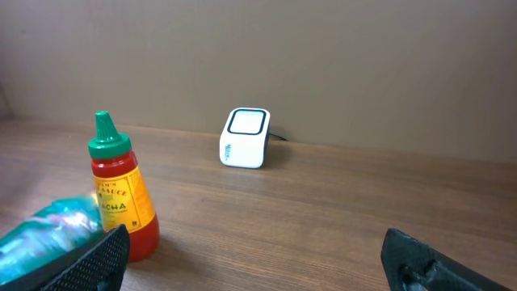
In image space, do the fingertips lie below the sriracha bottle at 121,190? Yes.
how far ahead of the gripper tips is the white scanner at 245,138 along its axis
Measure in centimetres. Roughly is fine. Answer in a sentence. The along-axis distance from the fingertips to the white scanner at 245,138 works out to 40 cm.
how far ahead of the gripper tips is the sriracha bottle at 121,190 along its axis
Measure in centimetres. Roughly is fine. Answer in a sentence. The along-axis distance from the fingertips to the sriracha bottle at 121,190 works out to 16 cm.
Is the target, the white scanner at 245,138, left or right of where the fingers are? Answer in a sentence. To bring the tool in line with the white scanner at 245,138, nudge it left.
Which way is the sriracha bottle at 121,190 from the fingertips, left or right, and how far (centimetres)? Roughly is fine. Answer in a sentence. To line the gripper up with the sriracha bottle at 121,190, it needs to move 14 cm to the left.
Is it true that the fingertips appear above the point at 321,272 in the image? Yes.
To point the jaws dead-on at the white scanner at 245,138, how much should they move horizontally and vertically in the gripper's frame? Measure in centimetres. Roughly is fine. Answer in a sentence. To line the gripper up with the white scanner at 245,138 in its own frame, it should move 2 cm to the left and 13 cm down.
